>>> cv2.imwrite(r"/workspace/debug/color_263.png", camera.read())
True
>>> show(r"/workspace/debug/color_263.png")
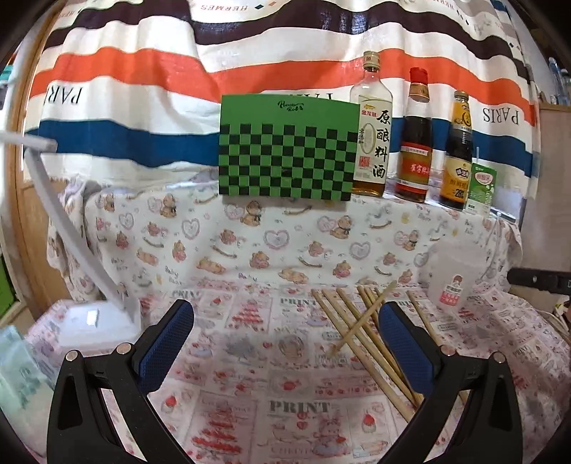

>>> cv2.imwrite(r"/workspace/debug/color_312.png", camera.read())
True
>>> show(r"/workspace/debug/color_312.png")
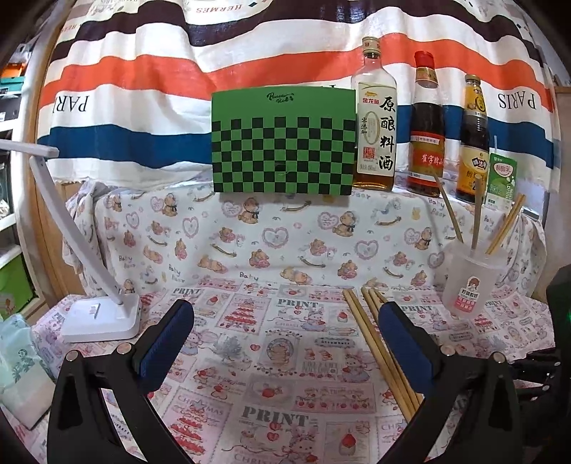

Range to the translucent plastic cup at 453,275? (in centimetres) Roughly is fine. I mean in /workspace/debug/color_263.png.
26 centimeters

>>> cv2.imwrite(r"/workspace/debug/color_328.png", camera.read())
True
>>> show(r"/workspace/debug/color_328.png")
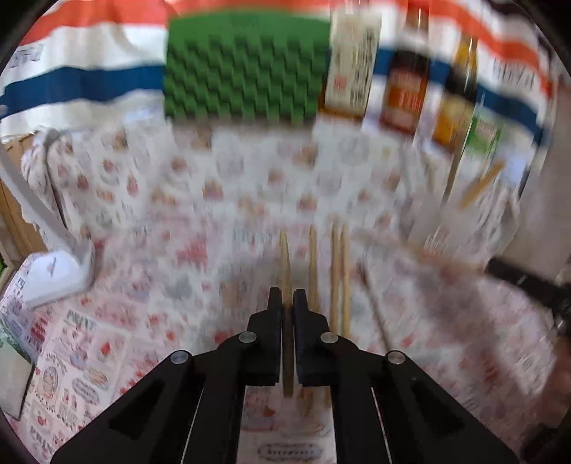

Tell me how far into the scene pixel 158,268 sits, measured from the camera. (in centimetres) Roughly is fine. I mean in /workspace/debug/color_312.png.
35 centimeters

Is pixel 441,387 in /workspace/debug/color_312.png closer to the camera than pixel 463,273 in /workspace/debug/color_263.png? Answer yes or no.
Yes

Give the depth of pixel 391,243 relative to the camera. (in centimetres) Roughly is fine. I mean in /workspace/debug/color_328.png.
31 centimeters

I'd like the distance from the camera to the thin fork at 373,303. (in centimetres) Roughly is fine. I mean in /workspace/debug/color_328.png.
21 centimeters

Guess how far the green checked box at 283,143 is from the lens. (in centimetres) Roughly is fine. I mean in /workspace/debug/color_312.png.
24 centimeters

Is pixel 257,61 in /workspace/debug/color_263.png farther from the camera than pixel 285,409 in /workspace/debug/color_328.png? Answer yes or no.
Yes

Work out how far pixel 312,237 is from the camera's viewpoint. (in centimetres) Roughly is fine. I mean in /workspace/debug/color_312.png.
30 centimeters

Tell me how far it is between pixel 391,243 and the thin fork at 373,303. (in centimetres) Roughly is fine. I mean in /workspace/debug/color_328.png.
13 centimeters

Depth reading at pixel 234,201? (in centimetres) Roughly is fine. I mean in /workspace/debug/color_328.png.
30 centimeters

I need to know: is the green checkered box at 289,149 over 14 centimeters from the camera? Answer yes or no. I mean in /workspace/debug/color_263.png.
Yes

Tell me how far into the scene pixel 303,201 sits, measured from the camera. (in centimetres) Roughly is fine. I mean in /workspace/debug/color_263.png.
30 centimeters

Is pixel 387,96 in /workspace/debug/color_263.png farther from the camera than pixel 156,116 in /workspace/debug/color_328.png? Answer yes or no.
Yes

